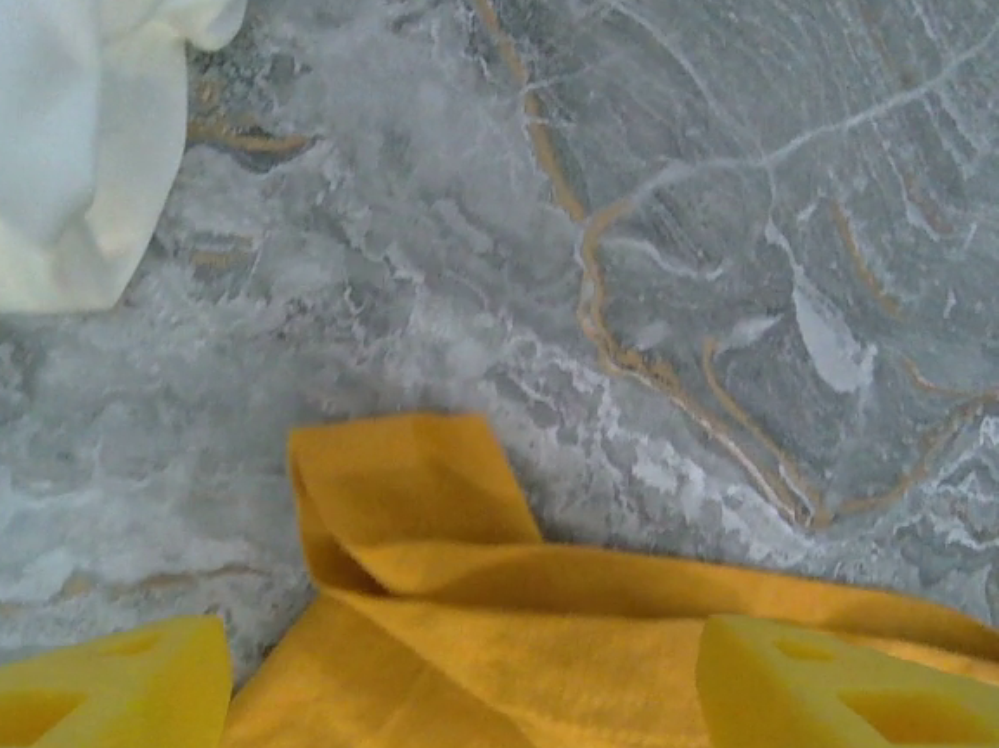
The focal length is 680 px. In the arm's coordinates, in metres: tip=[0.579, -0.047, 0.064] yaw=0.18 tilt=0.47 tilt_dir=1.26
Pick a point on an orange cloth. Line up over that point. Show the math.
Orange cloth: at (473, 665)
Going straight down, the gripper lands at: (432, 600)
Gap right in the image ≈ 0.008 m
Gap up in the image ≈ -0.014 m
Image right, in the arm's axes = (cos(yaw), sin(yaw)) = (cos(0.18), sin(0.18)) = (0.984, 0.179)
Image up, in the arm's axes = (-sin(yaw), cos(yaw)) = (-0.179, 0.984)
Move = gap right × image right + gap up × image up = 0.008 × (0.984, 0.179) + (-0.014) × (-0.179, 0.984) = (0.010, -0.012) m
Goal = tip + move = (0.579, -0.047) + (0.010, -0.012) = (0.589, -0.059) m
Distance to move = √(0.010² + (-0.012)²) = 0.016 m
Lined up before moving (within 0.02 m)? 0.016 < 0.02, so yes
